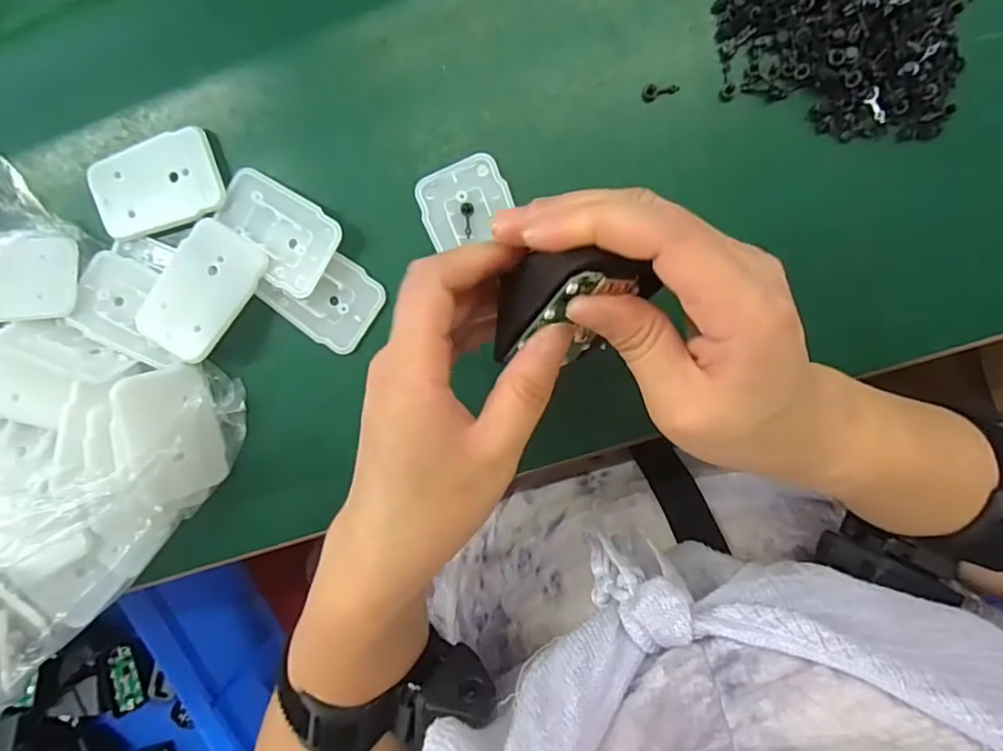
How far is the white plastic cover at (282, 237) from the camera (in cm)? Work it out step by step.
Edge pixels: (224, 202), (329, 263)
Real span ≈ 6.2 cm
Span in the image = √((329 − 224)² + (263 − 202)²) = 121 px
Focal length ≈ 570 px
Distance from the camera = focal length × real span ÷ span in the image = 570 × 6.2 ÷ 121 = 29.2 cm
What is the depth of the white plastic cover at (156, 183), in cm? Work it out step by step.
Edge pixels: (97, 207), (217, 163)
Real span ≈ 6.5 cm
Span in the image = √((217 − 97)² + (207 − 163)²) = 128 px
Distance from the camera = focal length × real span ÷ span in the image = 570 × 6.5 ÷ 128 = 28.9 cm
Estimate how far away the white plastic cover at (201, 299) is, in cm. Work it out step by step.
Edge pixels: (239, 234), (163, 348)
Real span ≈ 7.0 cm
Span in the image = √((239 − 163)² + (348 − 234)²) = 137 px
Distance from the camera = focal length × real span ÷ span in the image = 570 × 7.0 ÷ 137 = 29.1 cm
